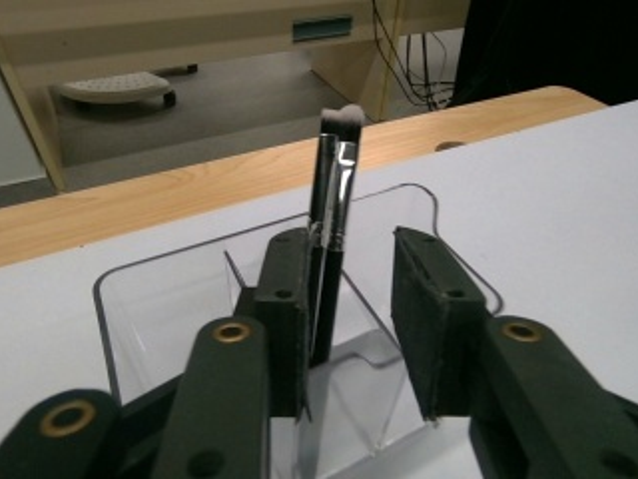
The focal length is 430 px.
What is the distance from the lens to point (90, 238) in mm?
318

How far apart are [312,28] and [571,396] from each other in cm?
146.4

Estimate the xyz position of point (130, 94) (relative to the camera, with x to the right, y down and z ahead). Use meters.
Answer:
(-0.693, -0.531, 1.564)

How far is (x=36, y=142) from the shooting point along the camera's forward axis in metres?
1.163

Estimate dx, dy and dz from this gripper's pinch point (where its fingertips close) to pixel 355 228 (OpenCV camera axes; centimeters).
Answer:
(0.9, -1.2, 6.9)

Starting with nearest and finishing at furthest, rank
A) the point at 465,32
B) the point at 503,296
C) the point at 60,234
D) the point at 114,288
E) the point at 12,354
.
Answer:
the point at 114,288 → the point at 12,354 → the point at 503,296 → the point at 60,234 → the point at 465,32

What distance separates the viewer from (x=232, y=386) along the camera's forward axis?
0.060 metres

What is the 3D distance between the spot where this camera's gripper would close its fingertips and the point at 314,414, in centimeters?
4.6

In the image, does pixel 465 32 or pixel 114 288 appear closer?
pixel 114 288

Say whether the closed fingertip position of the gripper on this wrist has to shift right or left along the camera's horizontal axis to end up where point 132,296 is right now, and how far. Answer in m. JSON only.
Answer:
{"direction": "left", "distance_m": 0.067}

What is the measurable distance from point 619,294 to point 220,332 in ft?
0.959

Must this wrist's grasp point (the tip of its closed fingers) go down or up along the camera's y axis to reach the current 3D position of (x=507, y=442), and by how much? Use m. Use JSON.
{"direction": "down", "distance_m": 0.025}

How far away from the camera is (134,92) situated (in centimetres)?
156.9

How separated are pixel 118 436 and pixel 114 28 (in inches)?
50.91

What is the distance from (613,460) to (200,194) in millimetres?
347

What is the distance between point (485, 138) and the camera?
458 millimetres

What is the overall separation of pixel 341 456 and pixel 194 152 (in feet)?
4.680

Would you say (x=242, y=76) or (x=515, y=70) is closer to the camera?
(x=515, y=70)

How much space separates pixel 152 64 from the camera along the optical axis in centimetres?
120.5

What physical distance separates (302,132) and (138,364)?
153.5cm

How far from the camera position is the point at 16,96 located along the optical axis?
1.084m

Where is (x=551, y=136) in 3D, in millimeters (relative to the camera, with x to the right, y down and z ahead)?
(226, -100, 425)

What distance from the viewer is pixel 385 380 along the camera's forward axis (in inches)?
5.49

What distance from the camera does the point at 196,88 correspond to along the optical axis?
1.834 metres

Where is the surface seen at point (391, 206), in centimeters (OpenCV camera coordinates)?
(3.0, -1.4, 18.1)

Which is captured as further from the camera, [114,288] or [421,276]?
[114,288]

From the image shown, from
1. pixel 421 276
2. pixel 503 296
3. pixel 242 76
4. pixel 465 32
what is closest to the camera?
pixel 421 276
